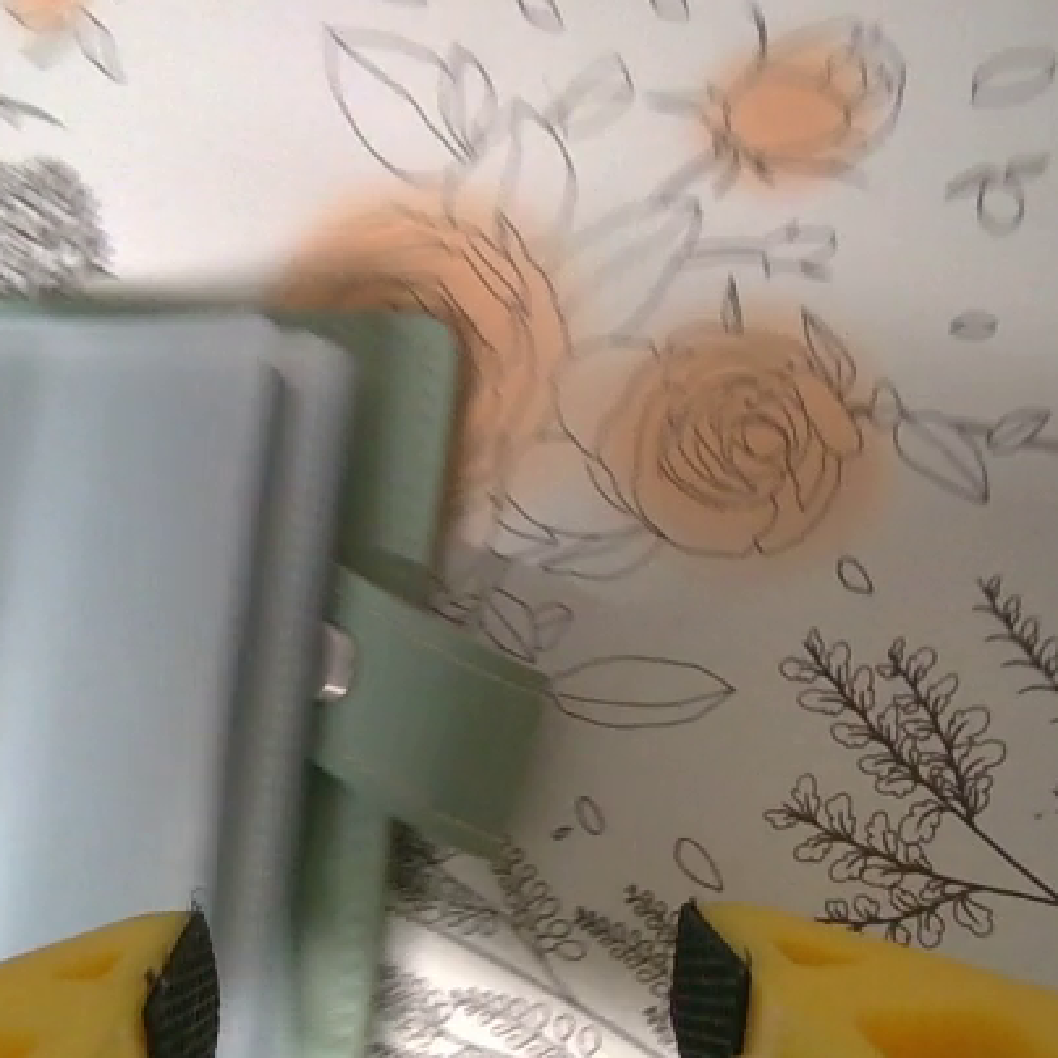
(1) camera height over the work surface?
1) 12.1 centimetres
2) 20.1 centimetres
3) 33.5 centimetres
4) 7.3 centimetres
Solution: 1
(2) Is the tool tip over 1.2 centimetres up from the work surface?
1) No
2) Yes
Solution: 2
